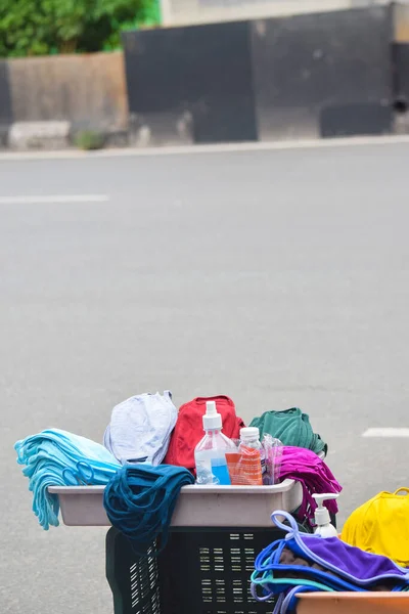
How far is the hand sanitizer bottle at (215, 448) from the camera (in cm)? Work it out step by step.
Opposite edges: (214, 402), (199, 484)
Actual span ≈ 25.0 cm
Apparent span = √((214 − 199)² + (484 − 402)²) = 83 px
Focal length ≈ 2470 px
Distance = focal length × actual span ÷ apparent span = 2470 × 25.0 ÷ 83 = 744.0 cm
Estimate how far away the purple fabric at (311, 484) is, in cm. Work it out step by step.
Opposite edges: (296, 447), (331, 518)
Actual span ≈ 23.7 cm
Apparent span = √((331 − 296)² + (518 − 447)²) = 79 px
Distance = focal length × actual span ÷ apparent span = 2470 × 23.7 ÷ 79 = 741.0 cm
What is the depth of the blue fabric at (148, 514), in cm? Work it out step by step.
Opposite edges: (107, 483), (194, 483)
Actual span ≈ 24.4 cm
Apparent span = 194 − 107 = 87 px
Distance = focal length × actual span ÷ apparent span = 2470 × 24.4 ÷ 87 = 692.7 cm
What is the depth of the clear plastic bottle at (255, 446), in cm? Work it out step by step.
Opposite edges: (247, 426), (262, 484)
Actual span ≈ 17.6 cm
Apparent span = √((262 − 247)² + (484 − 426)²) = 60 px
Distance = focal length × actual span ÷ apparent span = 2470 × 17.6 ÷ 60 = 724.5 cm
